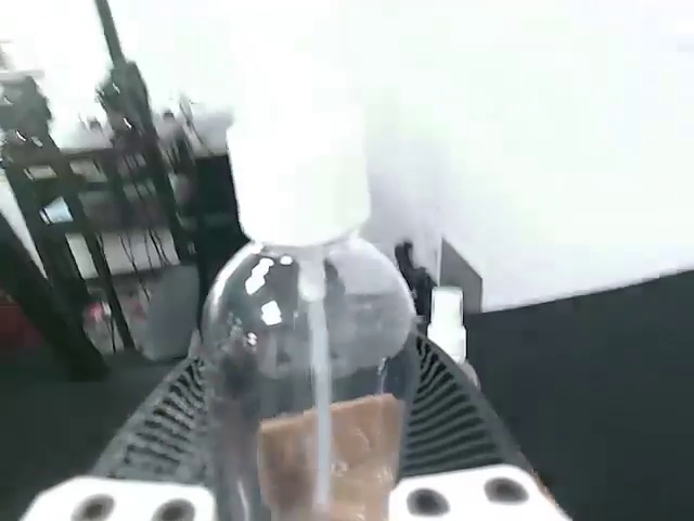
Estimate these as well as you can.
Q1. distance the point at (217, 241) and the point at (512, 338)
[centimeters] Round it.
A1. My estimate is 134 cm.

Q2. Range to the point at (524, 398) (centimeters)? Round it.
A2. 38 cm.

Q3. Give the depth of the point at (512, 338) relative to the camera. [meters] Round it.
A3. The point at (512, 338) sits about 0.44 m away.

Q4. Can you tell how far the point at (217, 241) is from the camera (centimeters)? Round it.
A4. That's 164 cm.

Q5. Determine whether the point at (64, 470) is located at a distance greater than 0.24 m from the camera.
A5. Yes.

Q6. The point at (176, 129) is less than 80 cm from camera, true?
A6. No.

